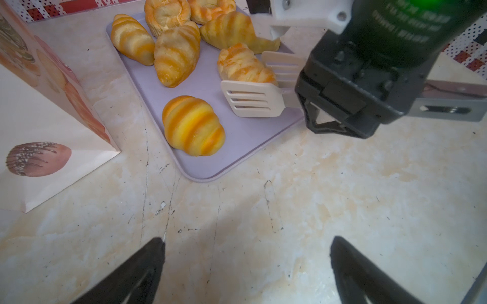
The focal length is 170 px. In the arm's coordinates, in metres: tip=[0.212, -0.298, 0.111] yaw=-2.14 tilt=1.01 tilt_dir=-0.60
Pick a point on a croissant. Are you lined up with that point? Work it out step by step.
Croissant: at (245, 66)
Going straight down, the gripper lands at: (241, 254)
Gap right in the picture ~ 0.001 m
Gap up in the picture ~ 0.199 m
Picture right, in the arm's axes = (cos(yaw), sin(yaw)) = (cos(-2.14), sin(-2.14)) = (-0.539, -0.842)
Picture up, in the arm's axes = (-sin(yaw), cos(yaw)) = (0.842, -0.539)
Move = gap right * picture right + gap up * picture up = 0.001 * (-0.539, -0.842) + 0.199 * (0.842, -0.539) = (0.167, -0.108) m
Goal = tip + move = (0.212, -0.298) + (0.167, -0.108) = (0.379, -0.406) m
Distance to move = sqrt(0.167**2 + (-0.108)**2) = 0.199 m
Lined up (within 0.02 m)? 0.199 >= 0.02, so no
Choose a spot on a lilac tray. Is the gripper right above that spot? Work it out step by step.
Lilac tray: at (237, 136)
Going straight down, the gripper lands at: (241, 254)
Gap right in the picture ~ -0.007 m
Gap up in the picture ~ 0.136 m
Picture right, in the arm's axes = (cos(yaw), sin(yaw)) = (cos(-2.14), sin(-2.14)) = (-0.539, -0.842)
Picture up, in the arm's axes = (-sin(yaw), cos(yaw)) = (0.842, -0.539)
Move = gap right * picture right + gap up * picture up = -0.007 * (-0.539, -0.842) + 0.136 * (0.842, -0.539) = (0.118, -0.067) m
Goal = tip + move = (0.212, -0.298) + (0.118, -0.067) = (0.330, -0.365) m
Distance to move = sqrt(0.118**2 + (-0.067)**2) = 0.136 m
Lined up (within 0.02 m)? 0.136 >= 0.02, so no
